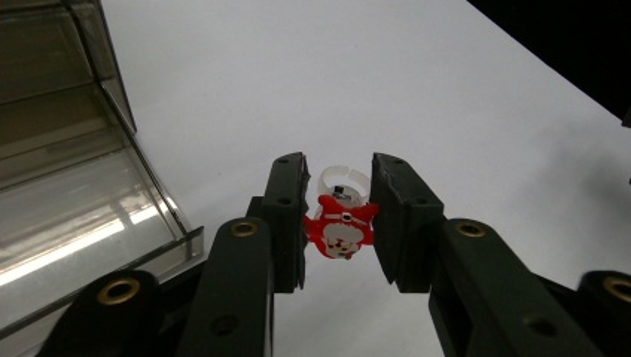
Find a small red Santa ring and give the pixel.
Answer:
(338, 226)

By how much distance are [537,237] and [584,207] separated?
0.064m

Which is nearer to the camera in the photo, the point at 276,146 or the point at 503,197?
the point at 276,146

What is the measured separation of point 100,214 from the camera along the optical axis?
0.139 meters

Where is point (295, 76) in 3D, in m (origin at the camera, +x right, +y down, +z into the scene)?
(-0.014, -0.070, 0.221)

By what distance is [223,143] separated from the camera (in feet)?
0.579

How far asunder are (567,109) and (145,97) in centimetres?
35.8

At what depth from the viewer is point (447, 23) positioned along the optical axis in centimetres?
32.9

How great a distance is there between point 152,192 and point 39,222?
4.3 cm

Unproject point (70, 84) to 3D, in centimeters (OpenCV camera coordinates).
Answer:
(-9.6, -3.7, 12.5)

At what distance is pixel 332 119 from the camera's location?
0.209 metres

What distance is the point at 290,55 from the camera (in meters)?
0.231

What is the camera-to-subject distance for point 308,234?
0.094 metres

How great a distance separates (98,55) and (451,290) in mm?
143

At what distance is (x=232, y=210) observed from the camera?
0.158 meters

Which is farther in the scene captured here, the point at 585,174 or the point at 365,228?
the point at 585,174

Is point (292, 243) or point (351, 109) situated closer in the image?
point (292, 243)

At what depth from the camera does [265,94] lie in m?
0.204
